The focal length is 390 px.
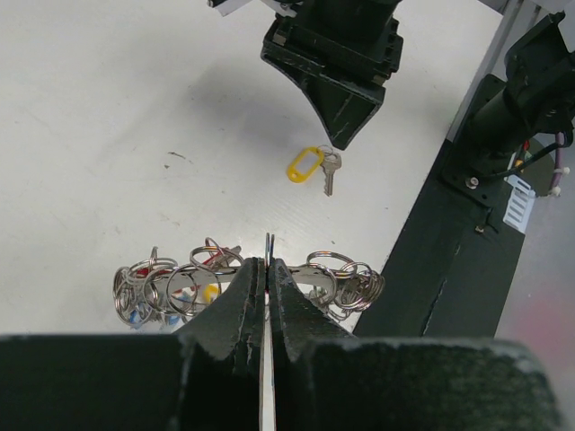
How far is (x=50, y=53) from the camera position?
388mm

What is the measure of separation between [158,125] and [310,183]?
165mm

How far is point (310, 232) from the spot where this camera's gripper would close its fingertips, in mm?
238

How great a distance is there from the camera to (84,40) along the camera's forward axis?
0.404m

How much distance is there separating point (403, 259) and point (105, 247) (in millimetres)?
284

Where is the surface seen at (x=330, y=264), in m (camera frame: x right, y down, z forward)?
(0.041, 0.047, 0.378)

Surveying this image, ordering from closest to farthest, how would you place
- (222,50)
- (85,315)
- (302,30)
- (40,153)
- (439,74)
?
1. (302,30)
2. (85,315)
3. (40,153)
4. (222,50)
5. (439,74)

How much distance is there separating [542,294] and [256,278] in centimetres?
42.2

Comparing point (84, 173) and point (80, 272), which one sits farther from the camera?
point (84, 173)

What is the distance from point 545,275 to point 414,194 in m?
0.170

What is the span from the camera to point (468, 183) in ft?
1.468

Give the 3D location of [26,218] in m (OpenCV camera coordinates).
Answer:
(-0.224, 0.003, 0.323)

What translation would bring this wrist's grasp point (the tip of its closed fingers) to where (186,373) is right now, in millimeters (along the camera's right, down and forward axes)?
(-1, -6, -116)

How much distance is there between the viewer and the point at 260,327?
0.088 m

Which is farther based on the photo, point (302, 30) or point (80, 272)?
point (80, 272)

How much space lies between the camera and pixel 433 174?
451 millimetres

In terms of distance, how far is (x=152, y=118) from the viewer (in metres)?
0.389

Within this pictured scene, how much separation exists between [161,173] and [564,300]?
1.460 ft

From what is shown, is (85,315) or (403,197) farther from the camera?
(403,197)

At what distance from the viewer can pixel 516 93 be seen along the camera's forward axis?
1.278 ft

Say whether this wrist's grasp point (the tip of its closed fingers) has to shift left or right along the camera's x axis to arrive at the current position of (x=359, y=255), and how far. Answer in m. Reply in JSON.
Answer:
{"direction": "right", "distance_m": 0.079}

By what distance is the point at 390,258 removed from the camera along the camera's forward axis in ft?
1.300

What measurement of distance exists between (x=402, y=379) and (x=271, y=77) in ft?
1.482

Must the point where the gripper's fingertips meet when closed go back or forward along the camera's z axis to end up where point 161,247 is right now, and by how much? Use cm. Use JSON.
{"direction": "forward", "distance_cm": 19.5}

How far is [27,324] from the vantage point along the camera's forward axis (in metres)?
0.294

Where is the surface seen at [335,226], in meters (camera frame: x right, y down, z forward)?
(0.048, 0.011, 0.395)

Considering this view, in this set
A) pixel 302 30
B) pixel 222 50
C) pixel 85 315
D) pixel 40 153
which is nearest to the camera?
pixel 302 30
